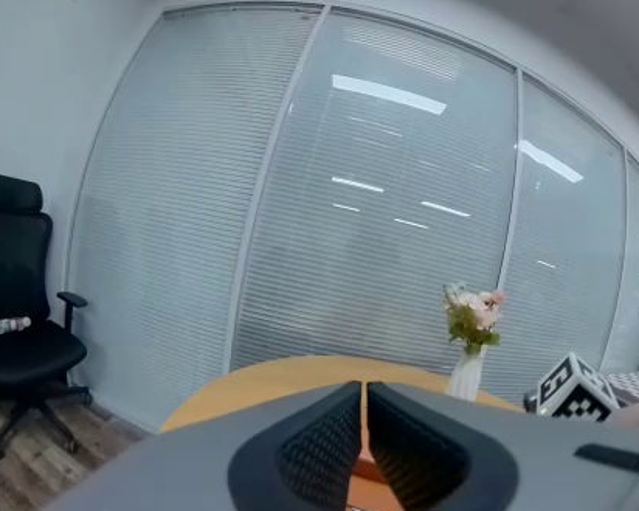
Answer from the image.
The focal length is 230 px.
What's the distance to the surface at (258, 326) from the camera position?
approx. 94.5 cm

Which has the lower depth value, the surface at (453, 302) or the surface at (270, 302)?
the surface at (453, 302)

Quick one: depth of the surface at (265, 371)?
approx. 63.8 cm

Is the surface at (216, 258) nearer than 40 cm to the camera or not? True or false?
false

Compute the norm of the vector from the surface at (270, 302) to the surface at (265, 371).
approx. 34.0 cm

How far from the camera would you say the surface at (307, 87) is?
approx. 94.1 cm

Depth of the surface at (318, 326) from the viewer?
approx. 92.4 cm

